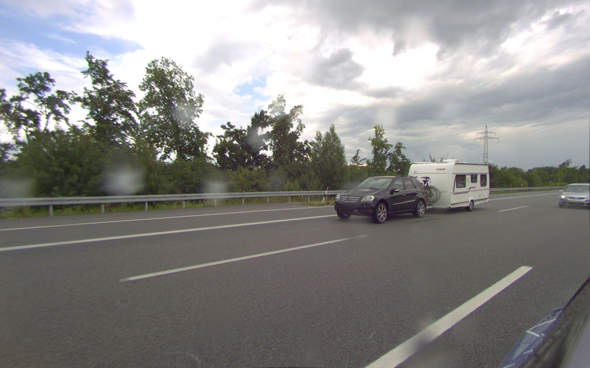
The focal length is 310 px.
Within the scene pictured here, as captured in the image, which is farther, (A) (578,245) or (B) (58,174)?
(B) (58,174)

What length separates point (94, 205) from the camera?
16.9 meters

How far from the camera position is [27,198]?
42.7 ft

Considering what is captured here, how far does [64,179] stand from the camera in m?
15.7

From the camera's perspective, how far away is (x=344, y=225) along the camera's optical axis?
10245 mm

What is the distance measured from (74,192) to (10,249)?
10.6m

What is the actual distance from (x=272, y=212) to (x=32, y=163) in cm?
1305

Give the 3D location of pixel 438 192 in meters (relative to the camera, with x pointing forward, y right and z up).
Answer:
(14.78, 7.15, -0.58)

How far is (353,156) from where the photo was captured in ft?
171

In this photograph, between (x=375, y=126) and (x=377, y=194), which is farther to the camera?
(x=375, y=126)

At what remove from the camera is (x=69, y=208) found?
548 inches

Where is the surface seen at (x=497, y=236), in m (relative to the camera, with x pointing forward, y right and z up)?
(8.26, 5.59, -1.46)

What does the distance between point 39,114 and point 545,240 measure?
118 feet

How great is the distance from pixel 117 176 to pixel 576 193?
87.9 feet

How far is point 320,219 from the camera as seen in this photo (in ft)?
38.8

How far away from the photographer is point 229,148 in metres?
29.3

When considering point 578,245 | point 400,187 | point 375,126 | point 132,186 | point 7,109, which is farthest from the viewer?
point 375,126

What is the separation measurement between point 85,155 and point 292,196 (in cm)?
1406

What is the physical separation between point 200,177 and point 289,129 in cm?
1860

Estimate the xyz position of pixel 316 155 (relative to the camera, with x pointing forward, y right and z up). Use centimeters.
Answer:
(2841, 232, 229)

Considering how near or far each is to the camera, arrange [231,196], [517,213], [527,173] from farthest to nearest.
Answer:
[527,173] → [231,196] → [517,213]

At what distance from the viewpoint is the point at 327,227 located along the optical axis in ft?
32.2

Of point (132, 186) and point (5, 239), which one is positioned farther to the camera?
point (132, 186)
